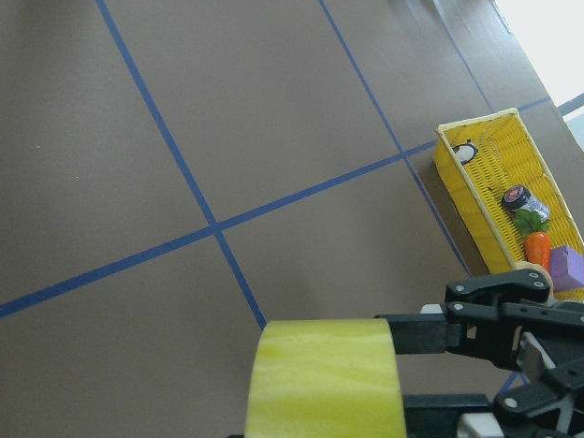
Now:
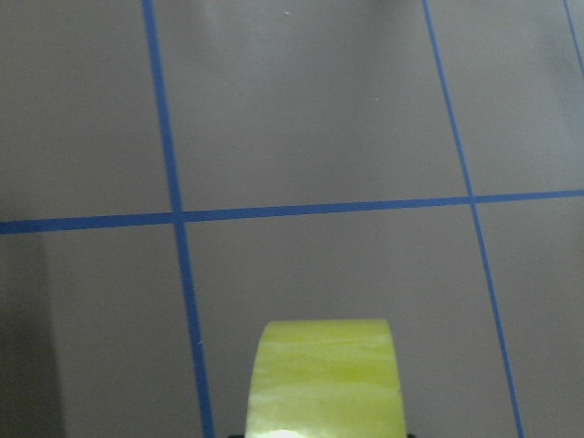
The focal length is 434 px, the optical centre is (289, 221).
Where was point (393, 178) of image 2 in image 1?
[136, 229]
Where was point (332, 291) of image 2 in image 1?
[58, 406]
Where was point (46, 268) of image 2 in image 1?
out of view
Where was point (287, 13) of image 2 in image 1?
out of view
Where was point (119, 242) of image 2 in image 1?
out of view
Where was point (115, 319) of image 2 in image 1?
out of view
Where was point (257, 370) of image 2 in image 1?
moved
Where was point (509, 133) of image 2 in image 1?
[290, 135]
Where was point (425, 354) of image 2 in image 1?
[215, 432]
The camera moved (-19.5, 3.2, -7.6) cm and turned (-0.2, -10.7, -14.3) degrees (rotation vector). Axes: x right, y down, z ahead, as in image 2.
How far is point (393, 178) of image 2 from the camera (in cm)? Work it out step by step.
In image 1: (136, 229)
Lens distortion: small
With the camera's turn undone = (136, 229) rotated by (0.2, 10.7, 14.3) degrees = (224, 201)
Disparity in x = 224 − 393 = -169 px
Pixels from centre = 224 − 289 = -65 px
Depth = (focal length × move right − pixels from centre × move ahead) ÷ disparity = (434 × (-19.5) − (-65) × (-7.6)) ÷ (-169) = (-8463 − 494) ÷ (-169) = -8957 ÷ (-169) = 53.0 cm
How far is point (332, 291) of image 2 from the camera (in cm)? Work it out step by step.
In image 1: (58, 406)
Lens distortion: small
With the camera's turn undone = (58, 406) rotated by (0.2, 10.7, 14.3) degrees = (119, 341)
Disparity in x = 119 − 332 = -213 px
Pixels from centre = 119 − 289 = -170 px
Depth = (focal length × move right − pixels from centre × move ahead) ÷ disparity = (434 × (-19.5) − (-170) × (-7.6)) ÷ (-213) = (-8463 − 1292) ÷ (-213) = -9755 ÷ (-213) = 45.8 cm
